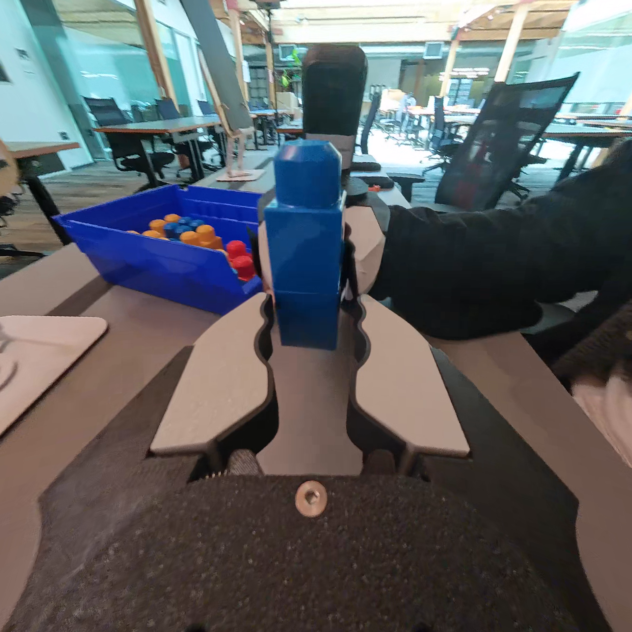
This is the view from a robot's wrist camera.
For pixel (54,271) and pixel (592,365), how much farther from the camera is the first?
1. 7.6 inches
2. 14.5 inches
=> 1.
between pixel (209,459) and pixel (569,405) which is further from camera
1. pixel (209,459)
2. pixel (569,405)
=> 2.
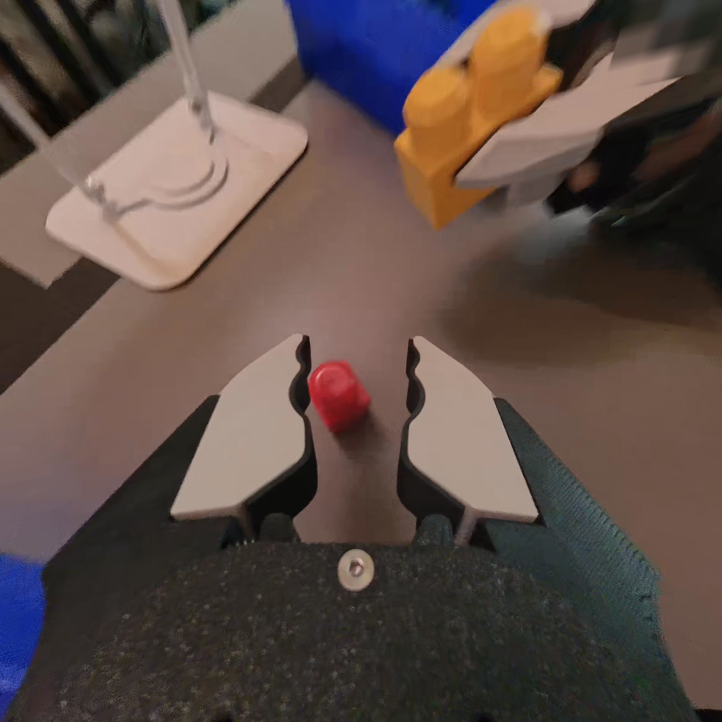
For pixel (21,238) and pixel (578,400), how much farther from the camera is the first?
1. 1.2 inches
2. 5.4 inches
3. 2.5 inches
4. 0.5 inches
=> 3.
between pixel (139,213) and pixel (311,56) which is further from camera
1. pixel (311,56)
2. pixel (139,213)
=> 1.
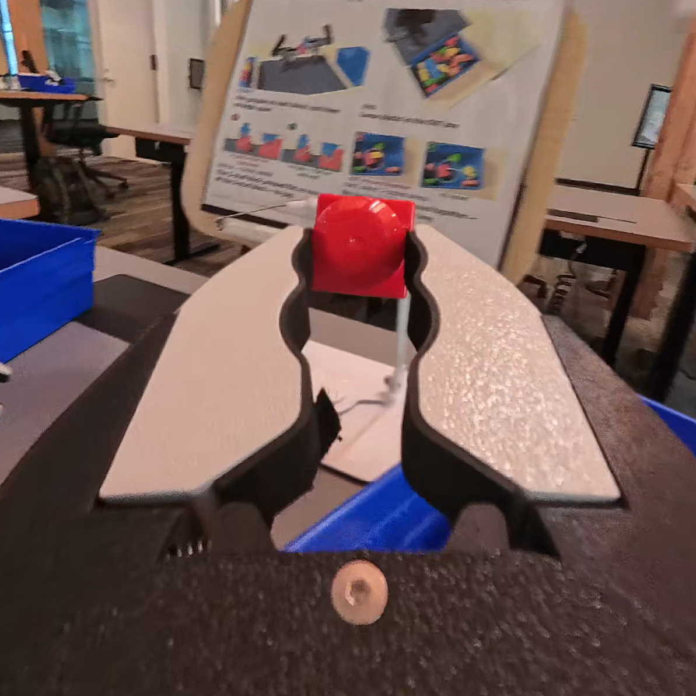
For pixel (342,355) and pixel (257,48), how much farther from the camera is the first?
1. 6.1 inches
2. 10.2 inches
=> 1.
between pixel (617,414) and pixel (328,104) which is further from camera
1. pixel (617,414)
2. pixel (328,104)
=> 2.
